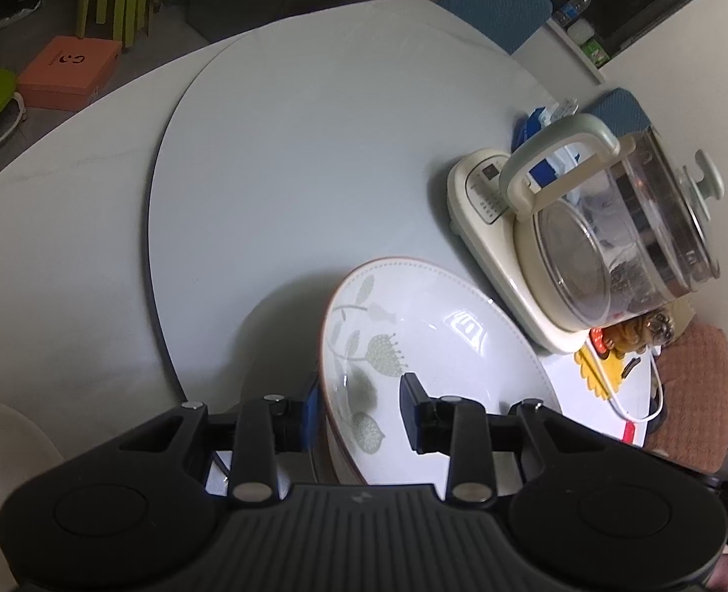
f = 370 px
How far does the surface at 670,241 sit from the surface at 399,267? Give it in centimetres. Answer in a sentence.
Measured in 3D, the distance from the surface at 399,267 to the surface at 670,241 is 20.7 centimetres.

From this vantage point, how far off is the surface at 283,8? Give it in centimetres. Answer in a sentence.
In camera coordinates, the surface at 283,8 has a depth of 102.5 centimetres.

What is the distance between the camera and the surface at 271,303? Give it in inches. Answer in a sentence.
The distance from the camera to the surface at 271,303 is 9.6 inches.

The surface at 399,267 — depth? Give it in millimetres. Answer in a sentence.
The distance from the camera to the surface at 399,267 is 213 millimetres.

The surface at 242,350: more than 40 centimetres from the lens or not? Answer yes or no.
no

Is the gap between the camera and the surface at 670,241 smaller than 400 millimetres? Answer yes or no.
yes

